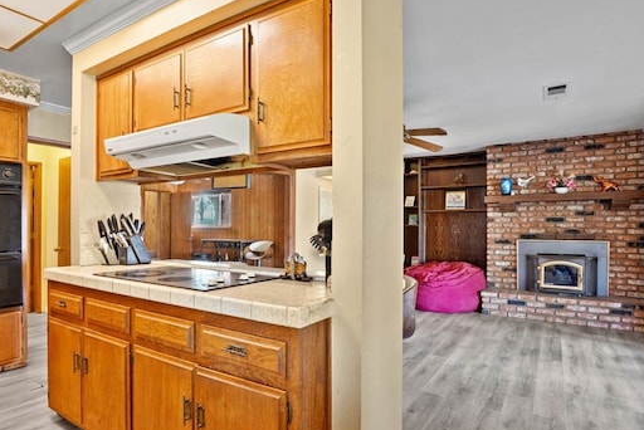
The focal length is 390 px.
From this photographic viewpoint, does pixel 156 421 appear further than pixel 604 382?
No

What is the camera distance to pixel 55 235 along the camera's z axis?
5.19 metres

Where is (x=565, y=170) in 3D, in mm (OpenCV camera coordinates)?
(3358, -611, 5477)

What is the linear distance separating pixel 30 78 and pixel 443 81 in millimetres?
3517

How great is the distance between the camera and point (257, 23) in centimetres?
188

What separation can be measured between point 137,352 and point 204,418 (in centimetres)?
51

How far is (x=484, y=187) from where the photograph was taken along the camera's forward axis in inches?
252

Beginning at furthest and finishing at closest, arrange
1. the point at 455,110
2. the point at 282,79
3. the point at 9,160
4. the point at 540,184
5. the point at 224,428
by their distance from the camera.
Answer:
the point at 540,184 > the point at 455,110 > the point at 9,160 > the point at 282,79 > the point at 224,428

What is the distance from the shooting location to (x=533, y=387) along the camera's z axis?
118 inches

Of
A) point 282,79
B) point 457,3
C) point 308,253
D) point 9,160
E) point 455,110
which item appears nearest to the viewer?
point 282,79

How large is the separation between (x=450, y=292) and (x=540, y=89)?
304 cm

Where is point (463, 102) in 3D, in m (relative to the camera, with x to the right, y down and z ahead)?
(1.40, -1.12, 3.93)

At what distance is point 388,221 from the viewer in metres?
1.70

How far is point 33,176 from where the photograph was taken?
17.2 ft

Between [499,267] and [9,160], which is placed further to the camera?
[499,267]

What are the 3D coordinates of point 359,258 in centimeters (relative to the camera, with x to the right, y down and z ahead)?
(14, 17, 147)

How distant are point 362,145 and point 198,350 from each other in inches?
42.0

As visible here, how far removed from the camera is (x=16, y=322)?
321 centimetres

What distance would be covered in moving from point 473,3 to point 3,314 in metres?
4.12

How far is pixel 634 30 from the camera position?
8.34 feet

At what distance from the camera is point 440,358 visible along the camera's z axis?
11.9ft

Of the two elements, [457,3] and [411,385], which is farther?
[411,385]

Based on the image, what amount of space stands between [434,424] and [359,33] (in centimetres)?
227
